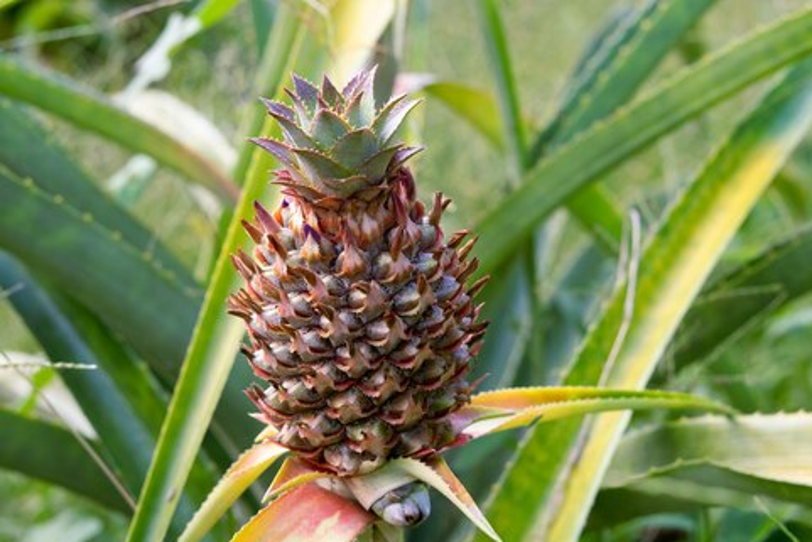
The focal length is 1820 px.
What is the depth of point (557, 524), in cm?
101.6
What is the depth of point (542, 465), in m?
1.053
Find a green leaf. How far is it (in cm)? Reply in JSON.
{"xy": [644, 333], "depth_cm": 109.0}
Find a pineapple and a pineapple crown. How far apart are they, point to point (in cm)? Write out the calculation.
Pineapple: at (353, 287), depth ≈ 83.1 cm
Pineapple crown: at (336, 139), depth ≈ 80.9 cm
Gap in the image plane ≈ 6.6 cm
Depth gap = 83.1 − 80.9 = 2.2 cm
Total distance = √(gap in the image plane² + depth gap²) = √(6.6² + 2.2²) = 7.0 cm
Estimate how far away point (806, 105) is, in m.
1.216
